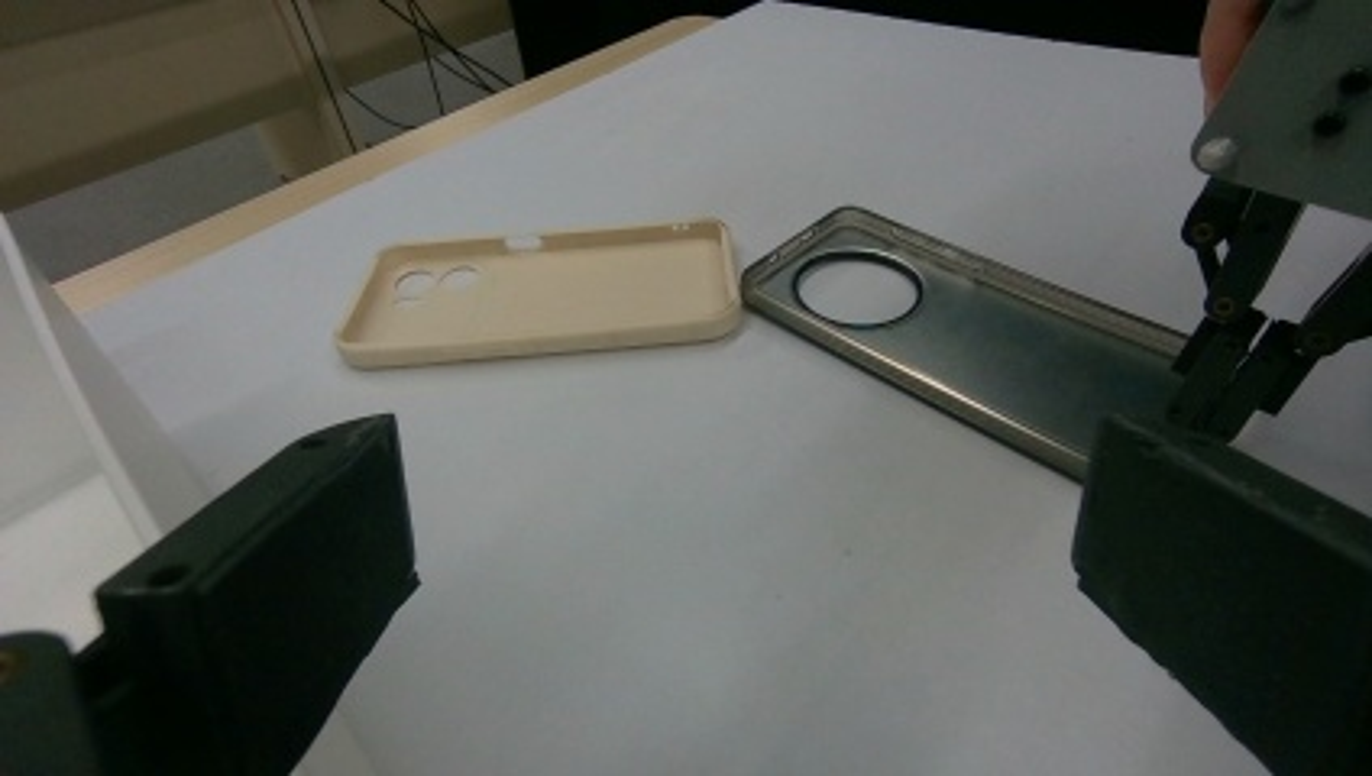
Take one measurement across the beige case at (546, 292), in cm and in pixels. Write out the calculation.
True size ≈ 16.8 cm
Opposite edges: (354, 308), (735, 278)
Apparent size = √((735 - 354)² + (308 - 278)²) = 382 px
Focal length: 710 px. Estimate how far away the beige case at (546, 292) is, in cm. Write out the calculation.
Distance from the camera = focal length × true size / apparent size = 710 × 16.8 / 382 = 31.2 cm
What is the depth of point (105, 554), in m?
0.226
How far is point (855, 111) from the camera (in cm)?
43.3
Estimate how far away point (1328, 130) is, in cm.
15.8
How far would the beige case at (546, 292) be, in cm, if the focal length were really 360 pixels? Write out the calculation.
Distance from the camera = focal length × true size / apparent size = 360 × 16.8 / 382 = 15.8 cm
